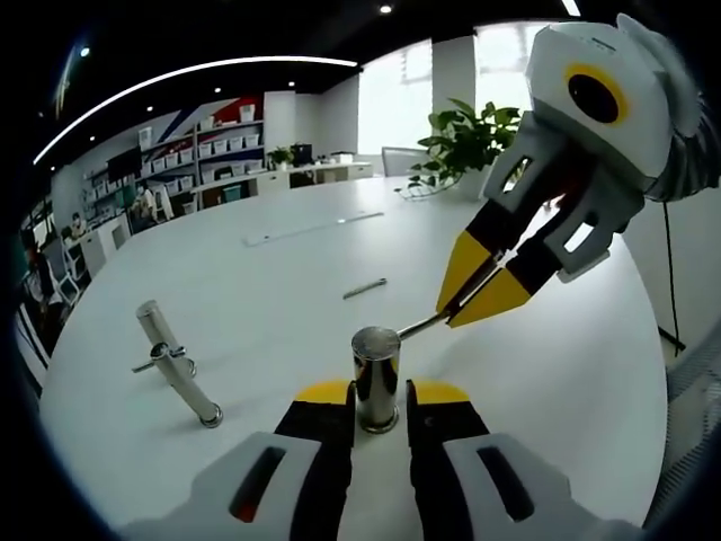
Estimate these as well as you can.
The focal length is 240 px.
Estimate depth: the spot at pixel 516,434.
0.101m.

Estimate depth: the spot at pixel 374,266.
0.294m.

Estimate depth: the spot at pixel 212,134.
3.350m.

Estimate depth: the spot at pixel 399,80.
2.771m.

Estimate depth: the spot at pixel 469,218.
0.517m.

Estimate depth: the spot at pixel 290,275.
0.273m.

